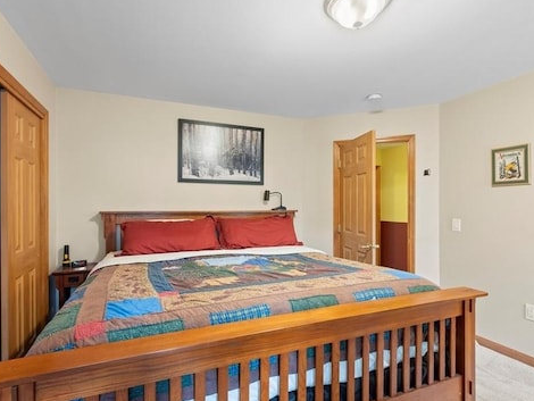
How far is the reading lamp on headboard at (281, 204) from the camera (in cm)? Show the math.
Endpoints: (264, 190), (286, 210)
Physical size: about 35.7 cm
Size in the image = sqrt((286 - 264)^2 + (210 - 190)^2) = 30 px
Focal length: about 310 px
Depth = focal length * physical size / size in the image = 310 * 35.7 / 30 = 368.9 cm
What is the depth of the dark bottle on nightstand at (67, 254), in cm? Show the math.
Endpoints: (66, 244), (66, 267)
Physical size: about 21.4 cm
Size in the image = 267 - 244 = 23 px
Depth = focal length * physical size / size in the image = 310 * 21.4 / 23 = 288.4 cm
